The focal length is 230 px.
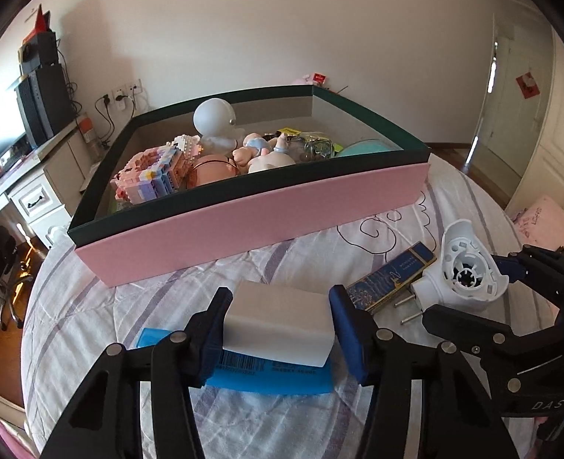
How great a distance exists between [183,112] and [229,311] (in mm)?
289

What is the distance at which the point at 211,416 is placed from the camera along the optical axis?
8.1 cm

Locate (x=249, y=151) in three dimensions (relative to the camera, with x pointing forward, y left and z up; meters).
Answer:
(0.166, 0.025, 0.059)

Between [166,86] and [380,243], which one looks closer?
[380,243]

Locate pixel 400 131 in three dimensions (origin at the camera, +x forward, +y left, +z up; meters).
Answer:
(0.182, -0.113, 0.094)

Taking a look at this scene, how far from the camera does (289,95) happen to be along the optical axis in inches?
12.09

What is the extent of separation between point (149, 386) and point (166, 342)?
6.0 centimetres

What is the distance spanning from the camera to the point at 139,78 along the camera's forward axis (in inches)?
32.65

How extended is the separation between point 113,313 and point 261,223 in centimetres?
12.2

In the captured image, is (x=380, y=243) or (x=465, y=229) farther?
(x=380, y=243)

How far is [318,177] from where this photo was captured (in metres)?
0.135

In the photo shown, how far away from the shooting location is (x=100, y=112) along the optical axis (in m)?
0.827

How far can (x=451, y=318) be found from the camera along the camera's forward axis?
3.42 inches

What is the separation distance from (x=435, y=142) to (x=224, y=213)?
8.804 feet

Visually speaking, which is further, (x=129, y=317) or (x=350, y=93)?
(x=350, y=93)

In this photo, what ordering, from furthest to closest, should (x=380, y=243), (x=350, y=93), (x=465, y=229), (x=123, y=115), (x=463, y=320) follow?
(x=350, y=93), (x=123, y=115), (x=380, y=243), (x=465, y=229), (x=463, y=320)

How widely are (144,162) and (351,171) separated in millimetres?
147

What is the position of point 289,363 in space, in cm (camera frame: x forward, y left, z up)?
(9.6, -0.4, -6.4)

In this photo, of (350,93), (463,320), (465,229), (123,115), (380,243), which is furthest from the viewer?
(350,93)

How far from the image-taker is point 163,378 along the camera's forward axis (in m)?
0.051

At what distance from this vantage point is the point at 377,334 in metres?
0.074

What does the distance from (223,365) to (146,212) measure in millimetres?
89

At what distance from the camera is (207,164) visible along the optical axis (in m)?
0.156
